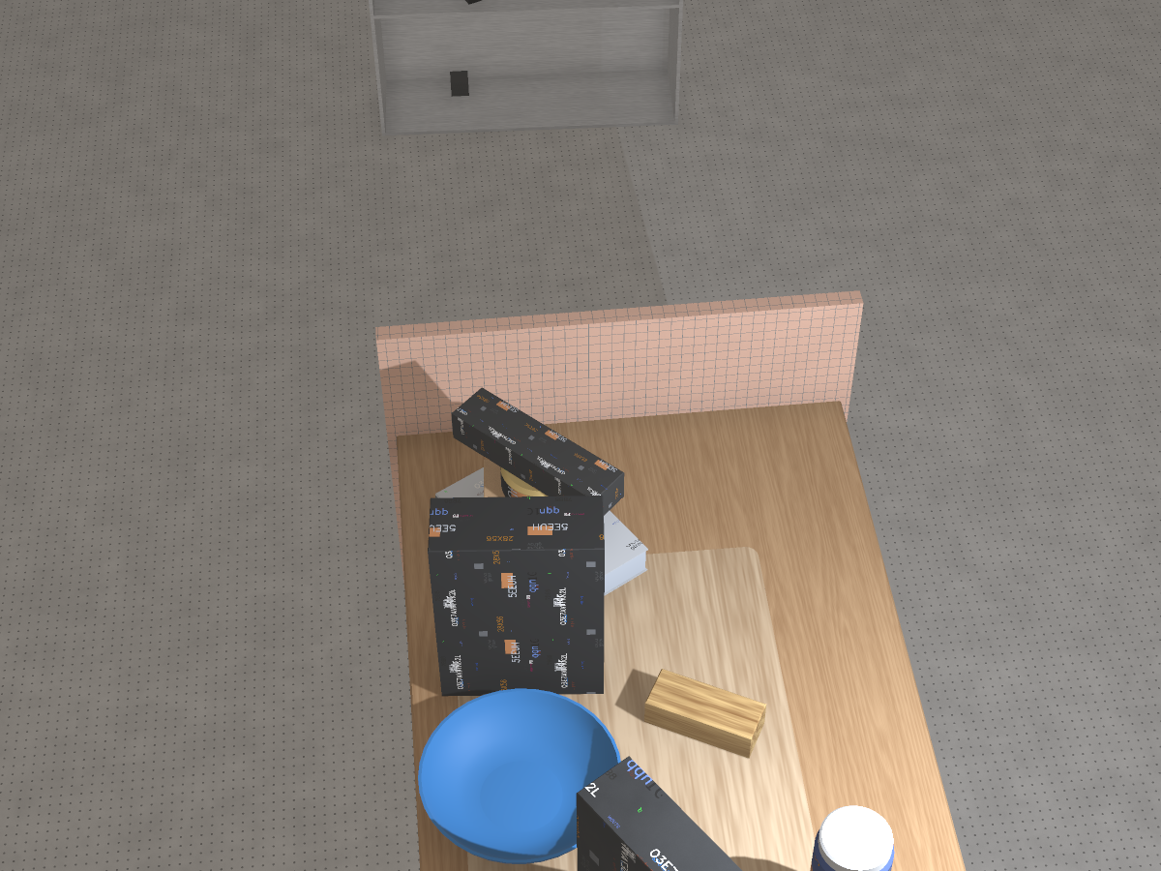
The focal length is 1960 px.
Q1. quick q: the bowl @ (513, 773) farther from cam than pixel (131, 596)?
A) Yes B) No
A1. B)

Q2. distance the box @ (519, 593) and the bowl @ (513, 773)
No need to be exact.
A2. 0.2 meters

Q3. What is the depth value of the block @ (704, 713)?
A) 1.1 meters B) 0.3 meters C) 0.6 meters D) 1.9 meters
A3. D)

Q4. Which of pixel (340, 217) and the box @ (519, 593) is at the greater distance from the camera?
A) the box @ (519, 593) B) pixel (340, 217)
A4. B)

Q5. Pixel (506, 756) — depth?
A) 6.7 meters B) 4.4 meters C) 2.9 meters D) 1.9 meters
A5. D)

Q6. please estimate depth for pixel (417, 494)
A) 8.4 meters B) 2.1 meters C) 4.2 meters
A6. B)

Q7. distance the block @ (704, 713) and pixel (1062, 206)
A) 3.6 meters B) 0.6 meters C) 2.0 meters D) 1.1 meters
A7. C)

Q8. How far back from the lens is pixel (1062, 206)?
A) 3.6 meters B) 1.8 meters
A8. A)

